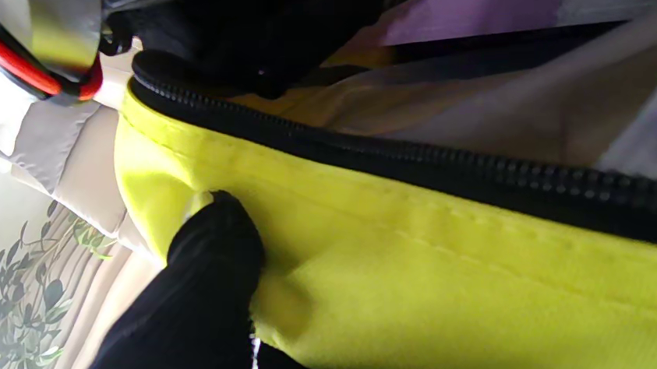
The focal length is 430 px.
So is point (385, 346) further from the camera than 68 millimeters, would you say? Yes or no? yes
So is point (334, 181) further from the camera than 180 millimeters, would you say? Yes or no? no
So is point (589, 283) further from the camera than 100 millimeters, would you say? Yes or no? no
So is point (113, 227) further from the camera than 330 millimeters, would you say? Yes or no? yes
